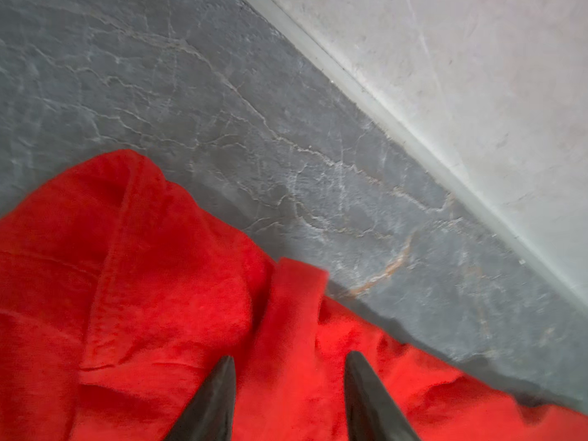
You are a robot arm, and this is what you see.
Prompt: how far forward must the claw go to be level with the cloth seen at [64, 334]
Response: Around 1.3 centimetres

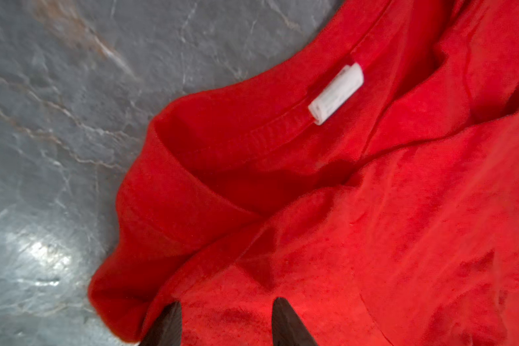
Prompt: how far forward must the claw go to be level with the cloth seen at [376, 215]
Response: Around 3.9 centimetres

